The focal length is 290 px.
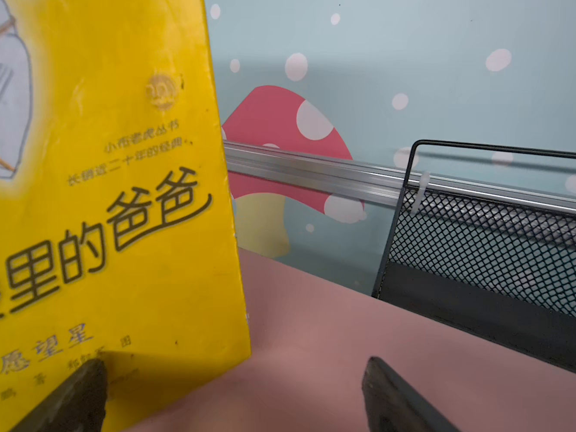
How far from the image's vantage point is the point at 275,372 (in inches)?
5.25

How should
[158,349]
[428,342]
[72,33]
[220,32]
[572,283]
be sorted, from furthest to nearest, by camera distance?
[220,32], [572,283], [428,342], [158,349], [72,33]

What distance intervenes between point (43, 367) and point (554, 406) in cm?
19.6

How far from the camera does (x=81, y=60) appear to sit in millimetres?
68

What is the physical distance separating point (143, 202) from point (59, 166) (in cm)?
2.5

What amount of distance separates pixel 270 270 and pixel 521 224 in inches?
9.22

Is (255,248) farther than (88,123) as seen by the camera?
Yes

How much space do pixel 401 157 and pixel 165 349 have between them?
310 millimetres

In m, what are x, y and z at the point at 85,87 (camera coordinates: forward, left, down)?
(0.070, 0.055, -0.033)

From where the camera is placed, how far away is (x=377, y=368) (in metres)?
0.095

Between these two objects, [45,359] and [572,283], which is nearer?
[45,359]

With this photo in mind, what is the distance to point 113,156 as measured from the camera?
0.254 ft

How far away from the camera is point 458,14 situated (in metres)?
0.286

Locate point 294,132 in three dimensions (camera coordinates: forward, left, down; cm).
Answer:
(37.5, -0.3, -10.0)

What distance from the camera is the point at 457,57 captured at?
297 millimetres

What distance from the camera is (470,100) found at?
0.306 m

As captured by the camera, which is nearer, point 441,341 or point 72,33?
point 72,33

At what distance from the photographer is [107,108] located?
0.242 feet

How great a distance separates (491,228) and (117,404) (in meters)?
0.326

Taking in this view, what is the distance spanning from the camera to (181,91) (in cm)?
8.5

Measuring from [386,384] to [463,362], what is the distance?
84 millimetres

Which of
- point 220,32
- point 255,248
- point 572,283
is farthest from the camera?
point 255,248

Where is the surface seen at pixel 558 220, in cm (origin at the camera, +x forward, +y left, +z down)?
(28.4, -21.4, 0.3)
